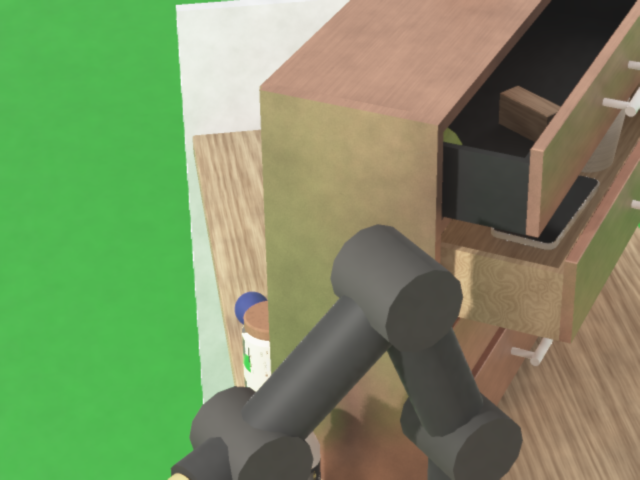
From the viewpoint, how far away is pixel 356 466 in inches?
69.89

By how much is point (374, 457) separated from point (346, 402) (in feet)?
0.228

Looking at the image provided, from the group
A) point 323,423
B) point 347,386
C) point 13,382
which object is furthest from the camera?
point 13,382

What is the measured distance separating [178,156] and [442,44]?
2173mm

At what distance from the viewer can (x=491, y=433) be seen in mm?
1572

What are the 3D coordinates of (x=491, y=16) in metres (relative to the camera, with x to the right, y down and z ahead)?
(0.173, -0.225, 1.712)

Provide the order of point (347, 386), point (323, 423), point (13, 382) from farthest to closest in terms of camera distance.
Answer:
point (13, 382) > point (323, 423) > point (347, 386)

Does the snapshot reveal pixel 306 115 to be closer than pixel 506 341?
Yes

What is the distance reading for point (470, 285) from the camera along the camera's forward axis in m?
1.624

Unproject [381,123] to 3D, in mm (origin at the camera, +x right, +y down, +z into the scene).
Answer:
(56, -106, 1544)

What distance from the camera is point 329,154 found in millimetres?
1587

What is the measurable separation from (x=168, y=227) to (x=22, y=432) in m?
0.702

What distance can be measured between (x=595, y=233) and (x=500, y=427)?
0.669 feet

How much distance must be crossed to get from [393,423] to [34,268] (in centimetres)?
181.5

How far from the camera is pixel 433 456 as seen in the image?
1.595 metres

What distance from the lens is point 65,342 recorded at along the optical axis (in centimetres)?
319.6

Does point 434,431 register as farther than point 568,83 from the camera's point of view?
No

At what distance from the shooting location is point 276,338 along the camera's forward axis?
173.2cm

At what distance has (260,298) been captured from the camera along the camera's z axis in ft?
6.645

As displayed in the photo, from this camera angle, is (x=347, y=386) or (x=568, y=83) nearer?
(x=347, y=386)

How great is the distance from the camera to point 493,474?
1.602 metres

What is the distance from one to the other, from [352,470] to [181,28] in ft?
2.691

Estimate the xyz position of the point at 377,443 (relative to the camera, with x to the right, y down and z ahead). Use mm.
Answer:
(59, 209, 1746)
